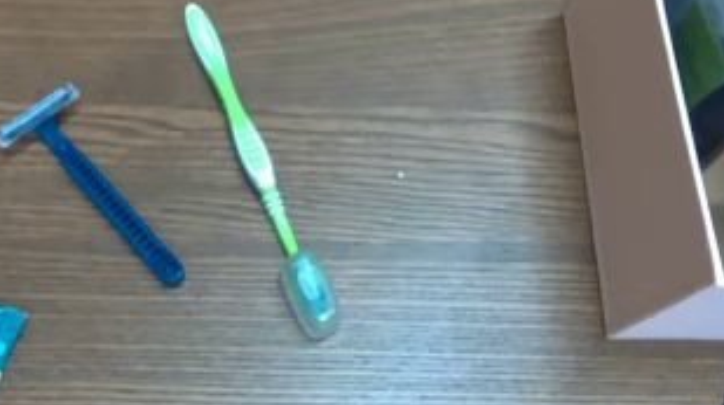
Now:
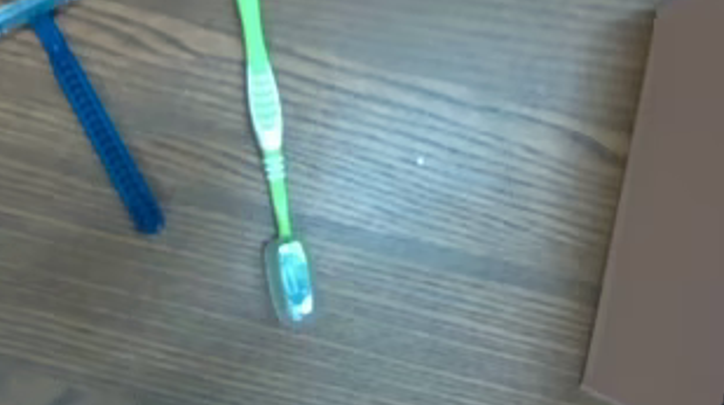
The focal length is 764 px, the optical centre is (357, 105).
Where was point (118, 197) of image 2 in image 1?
[140, 262]
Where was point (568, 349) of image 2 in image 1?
[583, 308]
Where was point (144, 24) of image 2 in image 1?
[136, 116]
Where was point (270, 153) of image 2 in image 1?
[266, 191]
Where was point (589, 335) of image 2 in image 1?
[598, 291]
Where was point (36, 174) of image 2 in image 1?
[61, 259]
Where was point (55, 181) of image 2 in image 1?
[79, 261]
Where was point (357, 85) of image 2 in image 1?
[329, 125]
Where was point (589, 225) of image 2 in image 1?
[565, 195]
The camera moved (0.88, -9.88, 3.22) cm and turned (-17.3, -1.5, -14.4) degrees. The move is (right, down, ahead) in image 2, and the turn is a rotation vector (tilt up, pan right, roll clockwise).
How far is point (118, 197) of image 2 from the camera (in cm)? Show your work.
In image 1: (140, 262)
Lens distortion: small
Corrected for the turn = (140, 262) rotated by (17.3, 1.5, 14.4) degrees = (160, -25)
Parallax in y = -25 - 197 = -222 px
Pixels from centre = -25 - 105 = -130 px
Depth = (focal length * move down - pixels from centre * move ahead) / parallax = (764 * (-9.88) - (-130) * 3.22) / (-222) = (-7548.32 - (-418.6)) / (-222) = -7129.72 / (-222) = 32.1 cm
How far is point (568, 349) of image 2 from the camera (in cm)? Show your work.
In image 1: (583, 308)
Lens distortion: small
Corrected for the turn = (583, 308) rotated by (17.3, 1.5, 14.4) degrees = (567, 126)
Parallax in y = 126 - 349 = -223 px
Pixels from centre = 126 - 105 = 21 px
Depth = (focal length * move down - pixels from centre * move ahead) / parallax = (764 * (-9.88) - 21 * 3.22) / (-223) = (-7548.32 - 67.62) / (-223) = -7615.94 / (-223) = 34.2 cm
